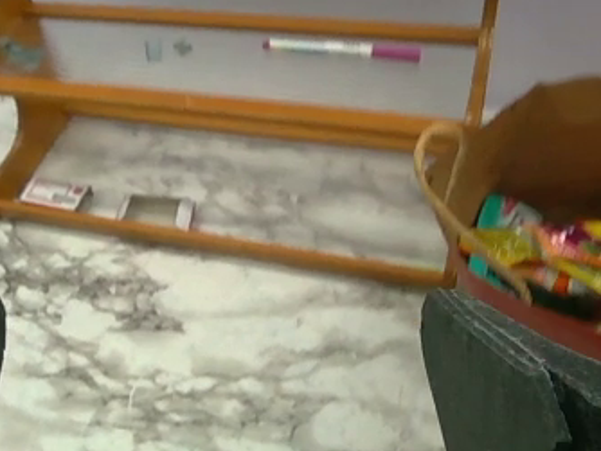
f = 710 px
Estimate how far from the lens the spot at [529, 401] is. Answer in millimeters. 99 mm
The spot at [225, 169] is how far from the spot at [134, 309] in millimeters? 194 mm
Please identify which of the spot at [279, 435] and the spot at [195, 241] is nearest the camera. the spot at [279, 435]
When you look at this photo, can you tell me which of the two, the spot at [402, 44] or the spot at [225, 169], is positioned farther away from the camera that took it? the spot at [225, 169]
